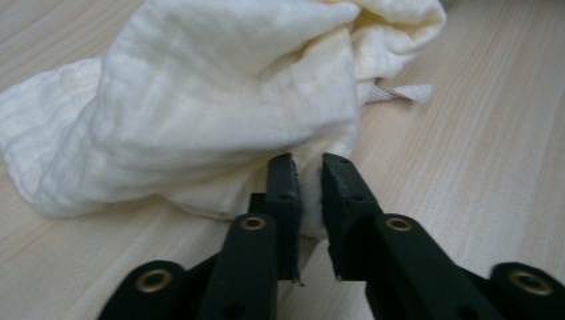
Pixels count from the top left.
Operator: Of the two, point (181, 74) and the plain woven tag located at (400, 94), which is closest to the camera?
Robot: point (181, 74)
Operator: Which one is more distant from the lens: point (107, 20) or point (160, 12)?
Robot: point (107, 20)
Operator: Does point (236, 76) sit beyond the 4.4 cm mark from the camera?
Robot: yes
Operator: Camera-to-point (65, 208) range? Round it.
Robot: 10 cm
